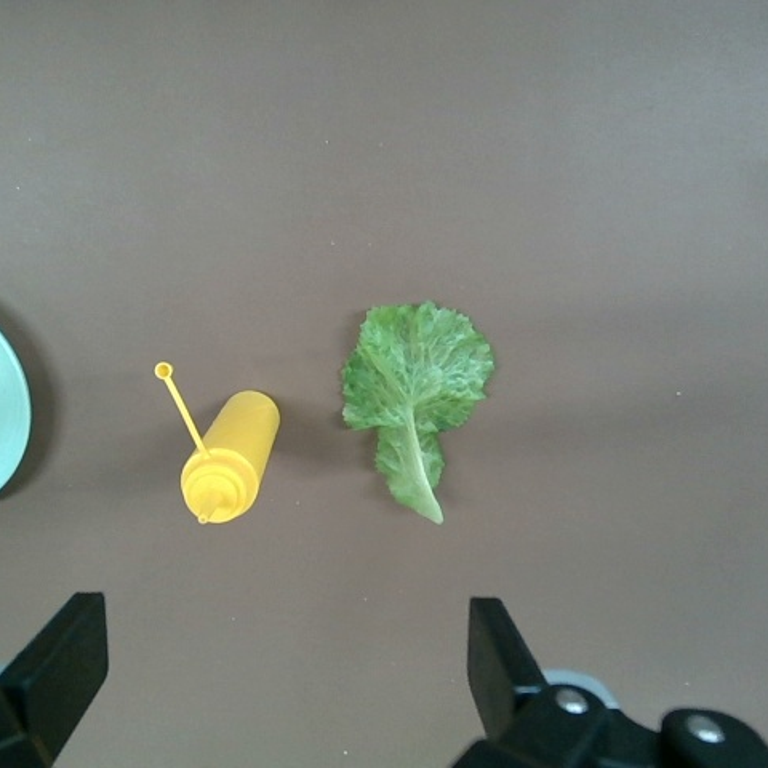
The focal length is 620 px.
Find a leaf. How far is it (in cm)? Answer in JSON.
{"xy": [413, 392], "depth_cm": 48.2}
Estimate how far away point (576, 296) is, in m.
0.48
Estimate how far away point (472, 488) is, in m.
0.53
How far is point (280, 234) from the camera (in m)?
0.47
